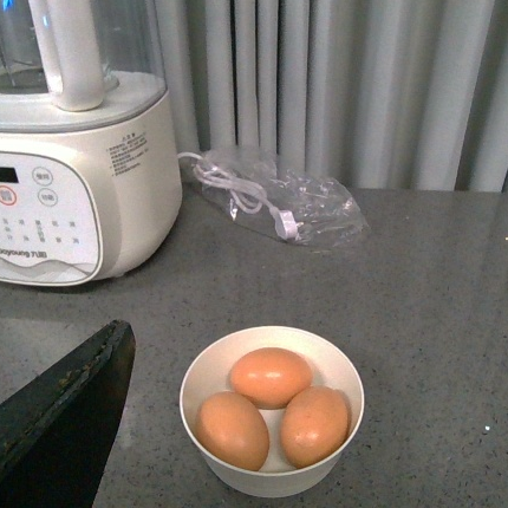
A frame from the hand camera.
The width across the bowl works out to 12 centimeters.
From the lens, the bowl is about 26 centimeters away.
